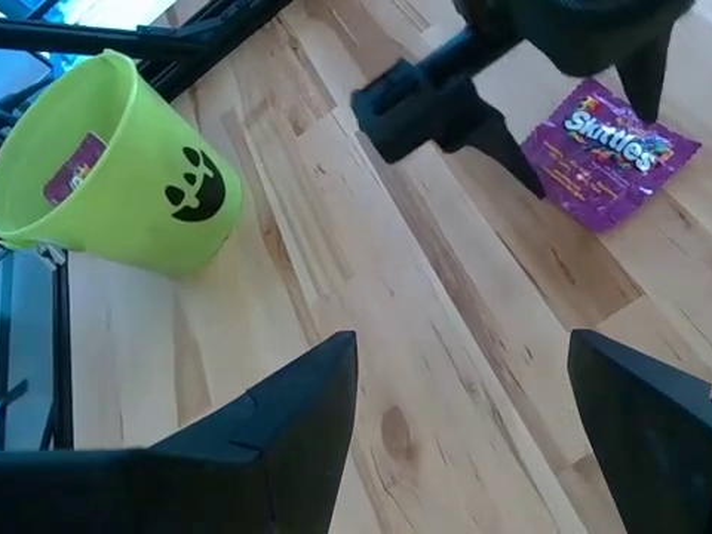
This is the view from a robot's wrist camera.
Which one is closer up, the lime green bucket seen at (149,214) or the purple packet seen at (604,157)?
the purple packet

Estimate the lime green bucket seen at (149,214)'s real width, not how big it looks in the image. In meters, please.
0.163 meters

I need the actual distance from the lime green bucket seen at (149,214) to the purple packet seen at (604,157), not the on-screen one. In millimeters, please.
299 millimeters

